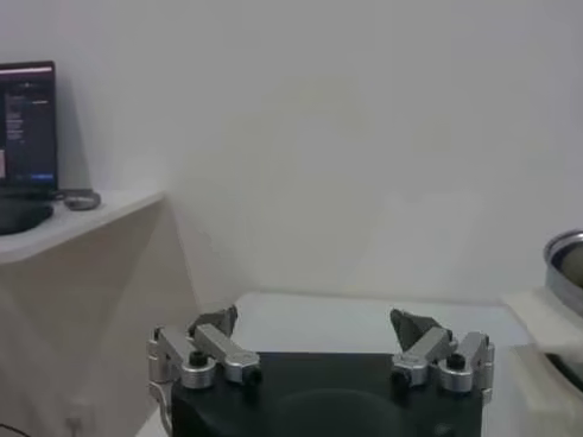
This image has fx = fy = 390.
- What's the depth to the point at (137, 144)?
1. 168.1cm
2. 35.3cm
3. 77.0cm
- 3. 77.0cm
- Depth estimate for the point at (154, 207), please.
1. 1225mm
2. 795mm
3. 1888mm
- 2. 795mm
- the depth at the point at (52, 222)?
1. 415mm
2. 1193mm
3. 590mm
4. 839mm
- 3. 590mm
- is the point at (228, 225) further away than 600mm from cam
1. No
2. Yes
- 2. Yes
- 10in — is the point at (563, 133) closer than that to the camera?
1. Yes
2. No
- 2. No
